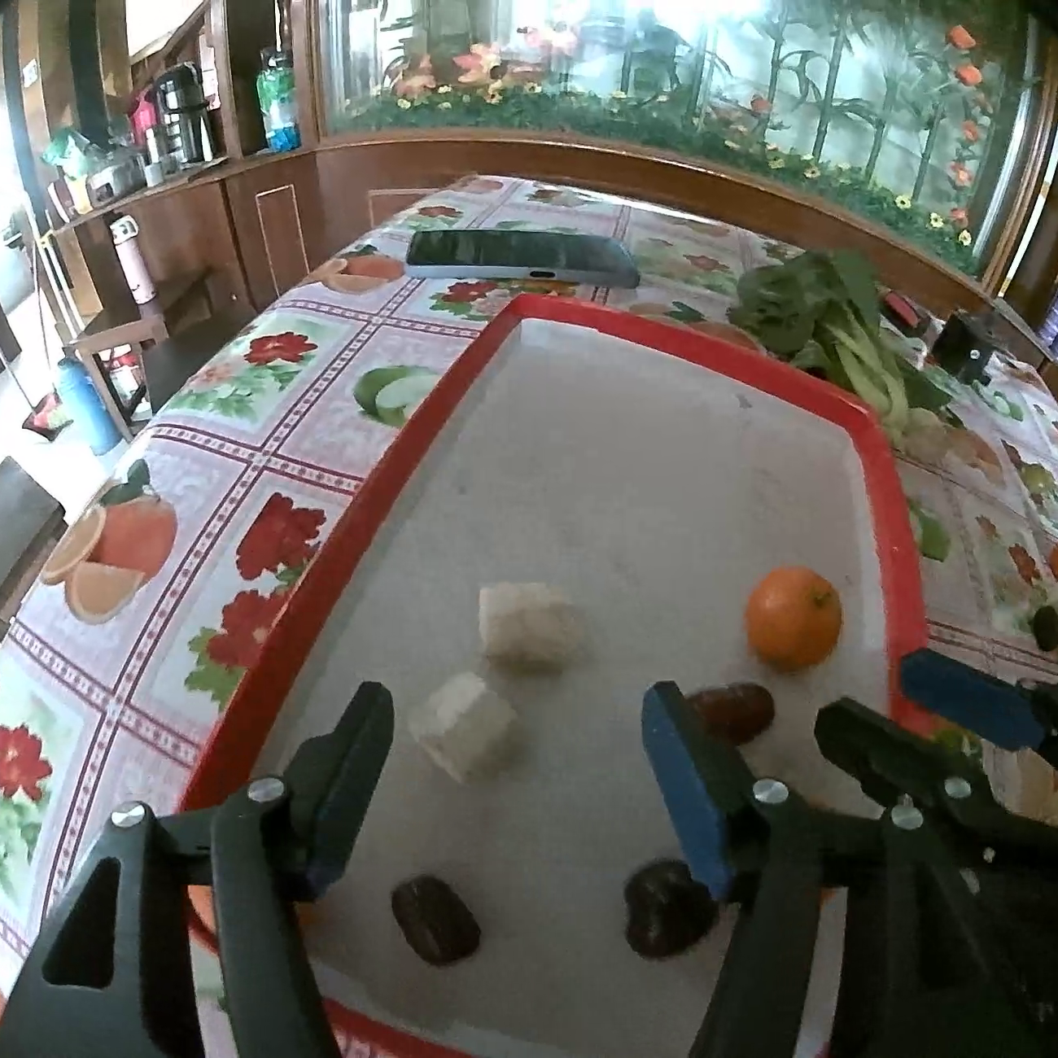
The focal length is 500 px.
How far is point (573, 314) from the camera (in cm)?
23.5
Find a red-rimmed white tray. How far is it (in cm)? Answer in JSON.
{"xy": [574, 456], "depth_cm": 20.7}
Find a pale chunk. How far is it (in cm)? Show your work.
Position in the image: (462, 725)
Edges: (433, 694), (496, 757)
Apparent size = √((496 − 433)² + (757 − 694)²) = 89 px
Physical size ≈ 2.3 cm
Distance = focal length × physical size ÷ apparent size = 500 × 2.3 ÷ 89 = 12.9 cm
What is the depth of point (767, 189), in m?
0.78
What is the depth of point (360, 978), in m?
0.10
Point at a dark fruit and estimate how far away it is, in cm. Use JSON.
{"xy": [670, 909], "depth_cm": 9.8}
